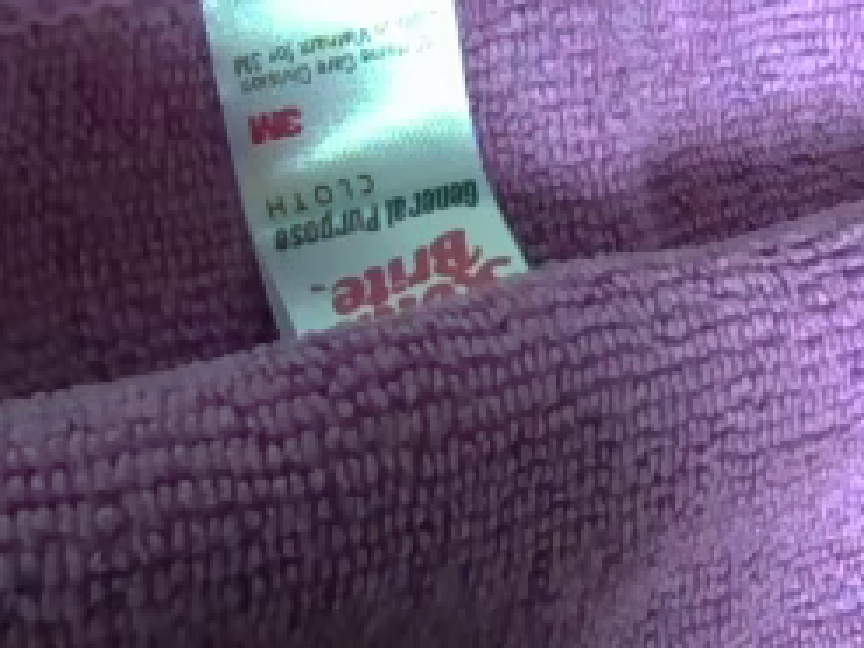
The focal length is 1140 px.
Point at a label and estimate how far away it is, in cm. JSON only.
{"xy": [372, 218], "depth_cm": 9.4}
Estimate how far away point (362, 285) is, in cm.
9.4
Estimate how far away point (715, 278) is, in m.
0.091
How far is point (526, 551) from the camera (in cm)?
8.3
